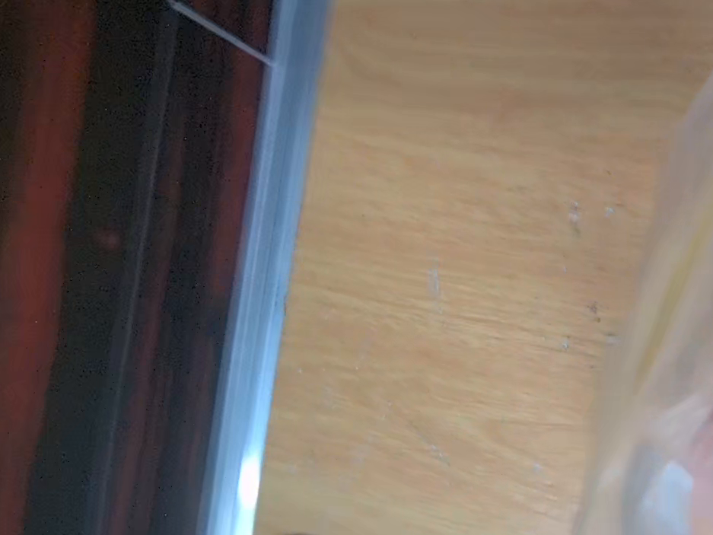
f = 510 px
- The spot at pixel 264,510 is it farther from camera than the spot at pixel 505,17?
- Yes
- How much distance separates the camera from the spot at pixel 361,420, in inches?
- 12.0 inches
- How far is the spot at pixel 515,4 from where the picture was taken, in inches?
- 10.5 inches
